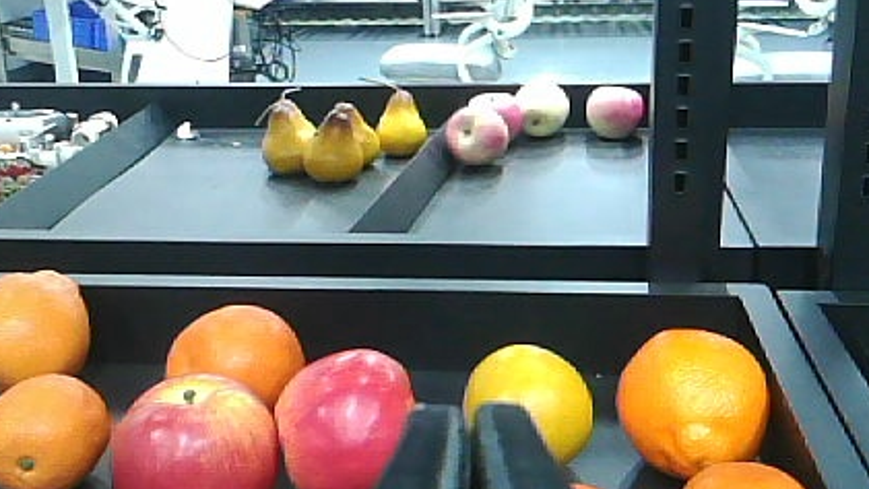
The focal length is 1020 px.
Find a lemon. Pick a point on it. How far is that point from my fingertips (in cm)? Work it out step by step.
Where the fingertips would meet: pixel (470, 481), depth: about 12.0 cm
Lemon: pixel (531, 376), depth: about 62.8 cm
Ahead = object depth - fingertip depth = 62.8 - 12.0 = 50.8 cm
Right of the fingertips: about 3.7 cm
Down from the fingertips: about 6.3 cm
Distance = sqrt(ahead^2 + right^2 + down^2) = sqrt(50.8^2 + 3.7^2 + 6.3^2) = 51.3 cm
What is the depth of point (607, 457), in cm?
67.5
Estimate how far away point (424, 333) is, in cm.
79.2
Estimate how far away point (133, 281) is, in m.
0.81
